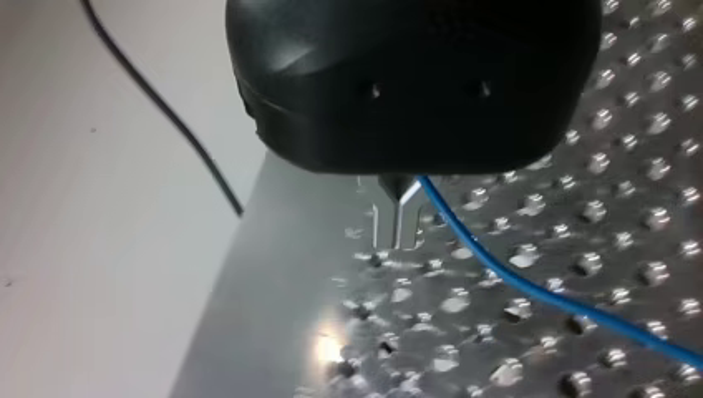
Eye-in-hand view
the depth at point (486, 201)?

19.1 cm

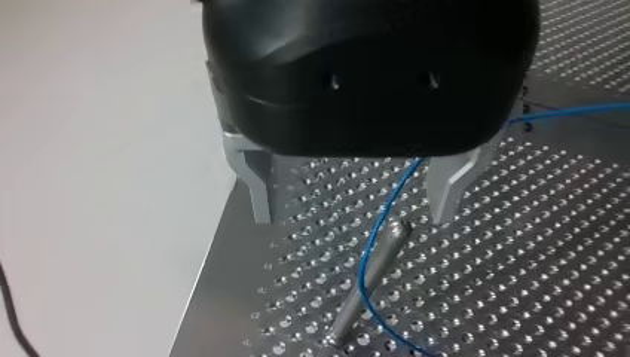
the depth at point (253, 240)?

37.0 cm

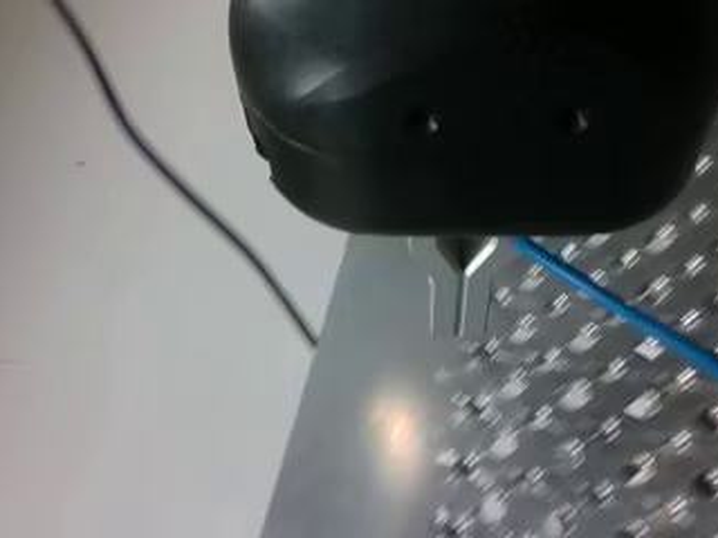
the depth at point (81, 88)?

125.4 cm

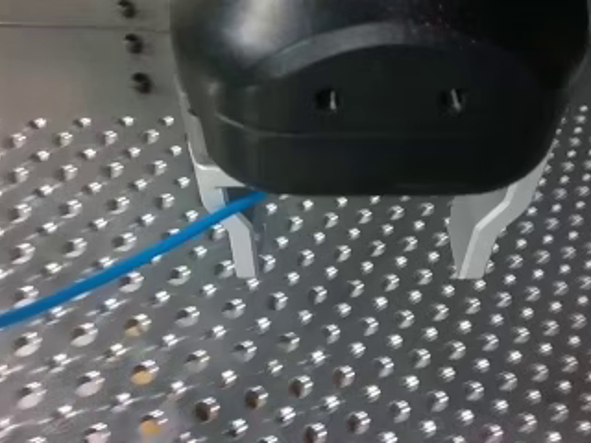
the depth at point (128, 183)?

26.8 cm

